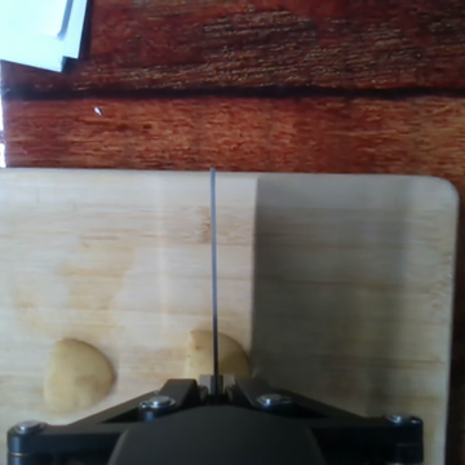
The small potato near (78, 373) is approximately 3.6 centimeters in width.
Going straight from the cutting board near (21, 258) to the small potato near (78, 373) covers 7.2 centimeters.
